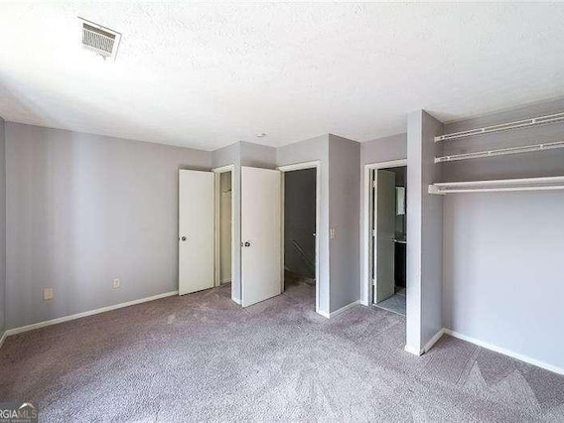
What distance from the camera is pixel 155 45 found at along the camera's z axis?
1.48m

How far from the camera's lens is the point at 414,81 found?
1.81 m

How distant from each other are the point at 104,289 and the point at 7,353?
102 centimetres

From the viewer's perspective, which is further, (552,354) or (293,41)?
(552,354)

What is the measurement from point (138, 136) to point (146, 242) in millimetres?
1469

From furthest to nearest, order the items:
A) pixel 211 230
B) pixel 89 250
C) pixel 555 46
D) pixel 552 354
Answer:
pixel 211 230, pixel 89 250, pixel 552 354, pixel 555 46

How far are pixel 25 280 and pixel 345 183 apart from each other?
3.87 metres

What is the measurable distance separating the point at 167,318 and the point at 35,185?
83.5 inches

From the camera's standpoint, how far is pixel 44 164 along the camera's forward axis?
3.05m

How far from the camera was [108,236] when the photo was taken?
136 inches

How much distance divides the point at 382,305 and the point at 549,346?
1662mm

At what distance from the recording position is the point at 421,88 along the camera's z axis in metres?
1.91

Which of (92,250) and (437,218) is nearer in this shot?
(437,218)

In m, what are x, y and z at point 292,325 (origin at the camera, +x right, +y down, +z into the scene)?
(0.13, 1.32, 2.96)

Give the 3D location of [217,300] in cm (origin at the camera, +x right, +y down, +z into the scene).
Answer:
(-91, 128, 370)

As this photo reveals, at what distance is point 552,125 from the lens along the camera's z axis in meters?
2.04

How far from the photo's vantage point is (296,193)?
529 cm

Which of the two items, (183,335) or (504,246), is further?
(183,335)

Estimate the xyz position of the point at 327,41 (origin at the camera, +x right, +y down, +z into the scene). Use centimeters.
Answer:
(25, -94, 139)

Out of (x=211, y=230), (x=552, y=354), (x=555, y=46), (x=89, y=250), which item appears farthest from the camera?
(x=211, y=230)

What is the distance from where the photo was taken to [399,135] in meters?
3.09

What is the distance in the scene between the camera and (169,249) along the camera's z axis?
394 centimetres

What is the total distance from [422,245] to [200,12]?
2380 millimetres
